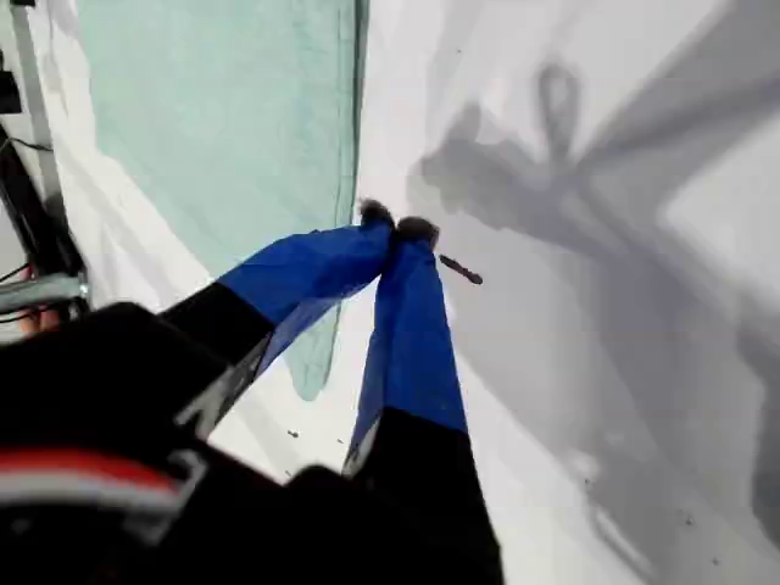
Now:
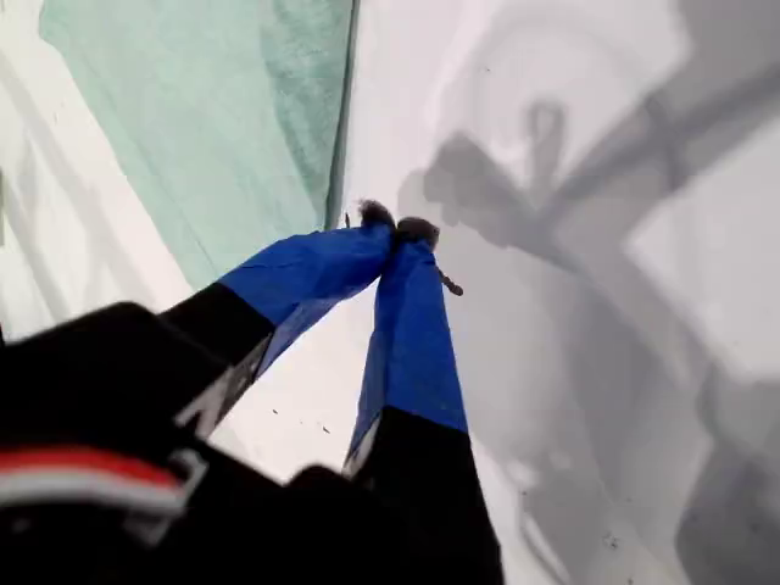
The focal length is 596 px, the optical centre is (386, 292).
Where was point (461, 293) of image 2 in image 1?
[480, 281]
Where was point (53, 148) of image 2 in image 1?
[121, 236]
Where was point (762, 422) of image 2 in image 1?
out of view
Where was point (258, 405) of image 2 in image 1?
[322, 441]
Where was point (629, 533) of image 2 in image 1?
[700, 503]
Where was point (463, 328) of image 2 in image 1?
[488, 314]
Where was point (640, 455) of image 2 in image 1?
[691, 410]
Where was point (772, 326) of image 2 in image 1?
out of view
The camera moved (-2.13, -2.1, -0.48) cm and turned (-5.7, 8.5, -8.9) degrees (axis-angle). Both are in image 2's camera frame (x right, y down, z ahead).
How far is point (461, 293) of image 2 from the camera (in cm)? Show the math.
Same point in image 1: (480, 281)
Lens distortion: small
With the camera's turn undone = (480, 281) rotated by (5.7, -8.5, 8.9) degrees = (397, 230)
Shift in x = 397 - 461 = -64 px
Pixels from centre = 397 - 386 = 11 px
Depth = (focal length × move right - pixels from centre × move ahead) / shift = (596 × (-2.13) - 11 × (-0.48)) / (-64) = (-1269.48 - (-5.28)) / (-64) = -1264.2 / (-64) = 19.8 cm
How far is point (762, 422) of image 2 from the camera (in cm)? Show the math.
Same point in image 1: out of view, so can't triangulate
Depth by eye ≈ 13.9 cm
